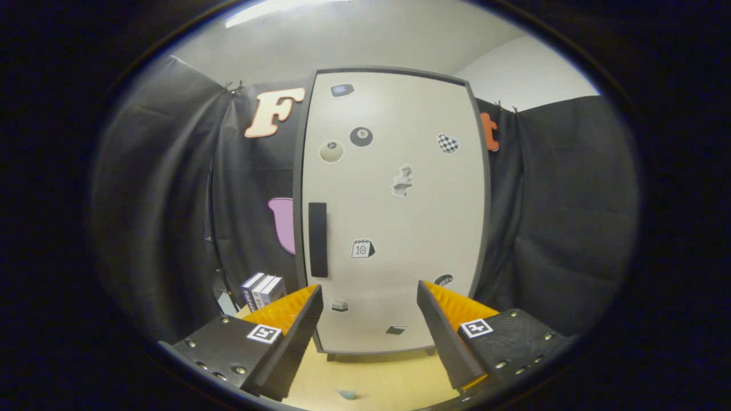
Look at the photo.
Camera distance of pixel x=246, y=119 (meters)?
0.647
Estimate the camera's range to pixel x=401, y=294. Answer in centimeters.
31.8
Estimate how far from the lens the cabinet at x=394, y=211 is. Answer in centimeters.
29.8
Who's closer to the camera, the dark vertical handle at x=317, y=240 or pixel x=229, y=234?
dark vertical handle at x=317, y=240
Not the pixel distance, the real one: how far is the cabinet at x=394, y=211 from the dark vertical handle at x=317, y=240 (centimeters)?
13.0
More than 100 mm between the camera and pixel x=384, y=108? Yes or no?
yes
